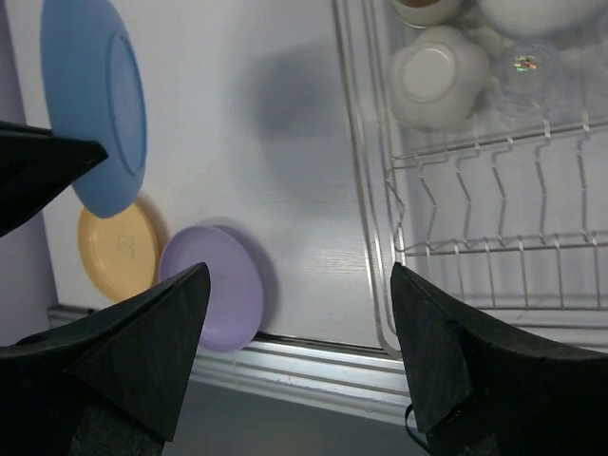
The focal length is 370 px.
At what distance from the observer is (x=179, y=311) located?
117 millimetres

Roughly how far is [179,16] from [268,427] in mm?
633

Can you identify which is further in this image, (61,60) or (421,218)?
(421,218)

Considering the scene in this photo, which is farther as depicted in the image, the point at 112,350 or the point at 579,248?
the point at 579,248

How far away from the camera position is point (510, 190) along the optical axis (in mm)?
384

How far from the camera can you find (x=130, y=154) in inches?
11.66

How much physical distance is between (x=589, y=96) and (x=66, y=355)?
43.3cm

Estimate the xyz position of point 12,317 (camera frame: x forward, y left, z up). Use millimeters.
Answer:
(750, 607, -186)

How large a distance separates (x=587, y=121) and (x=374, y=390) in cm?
38.8

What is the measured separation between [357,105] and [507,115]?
0.161m

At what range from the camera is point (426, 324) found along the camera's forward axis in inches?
4.02

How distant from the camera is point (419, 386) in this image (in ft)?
0.355

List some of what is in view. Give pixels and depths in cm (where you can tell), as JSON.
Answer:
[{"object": "purple plate", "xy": [214, 294]}, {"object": "orange-yellow plate", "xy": [119, 250], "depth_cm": 66.8}, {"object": "clear glass", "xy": [527, 71]}, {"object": "blue plate", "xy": [96, 104], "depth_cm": 25.4}, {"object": "dish rack", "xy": [475, 214], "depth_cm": 40.3}]

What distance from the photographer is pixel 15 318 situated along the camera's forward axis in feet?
2.473

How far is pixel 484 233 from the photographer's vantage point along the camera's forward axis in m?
0.401

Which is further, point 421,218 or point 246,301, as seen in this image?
point 246,301

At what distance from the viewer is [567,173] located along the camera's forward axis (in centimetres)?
36.0

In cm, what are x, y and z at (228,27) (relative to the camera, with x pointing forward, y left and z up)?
(50.2, 11.3, 27.0)
